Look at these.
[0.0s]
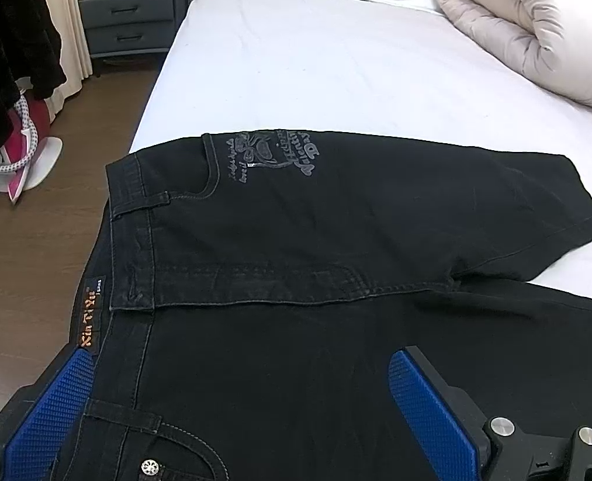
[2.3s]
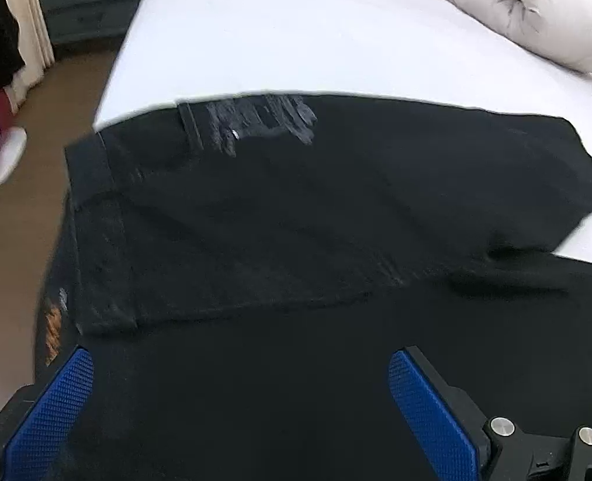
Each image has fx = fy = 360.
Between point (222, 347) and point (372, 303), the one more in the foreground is point (222, 347).
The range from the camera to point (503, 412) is 210 mm.
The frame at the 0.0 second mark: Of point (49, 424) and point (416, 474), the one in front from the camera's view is point (49, 424).
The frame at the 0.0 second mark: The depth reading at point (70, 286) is 932 mm.
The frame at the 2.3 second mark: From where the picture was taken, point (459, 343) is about 240 mm away.
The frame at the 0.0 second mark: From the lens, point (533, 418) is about 247 mm away.
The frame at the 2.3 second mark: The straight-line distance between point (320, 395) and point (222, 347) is 67 mm.
